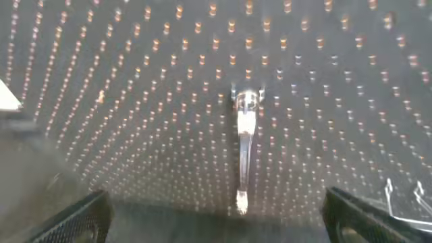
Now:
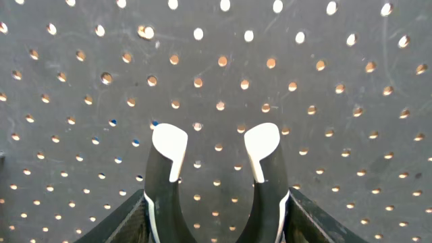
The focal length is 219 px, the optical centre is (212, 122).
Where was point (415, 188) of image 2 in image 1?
out of view
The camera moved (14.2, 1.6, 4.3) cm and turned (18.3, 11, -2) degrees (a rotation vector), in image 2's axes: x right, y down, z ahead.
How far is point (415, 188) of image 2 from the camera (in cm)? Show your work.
Match in image 1: out of view, so can't triangulate
Estimated depth ≈ 14.0 cm
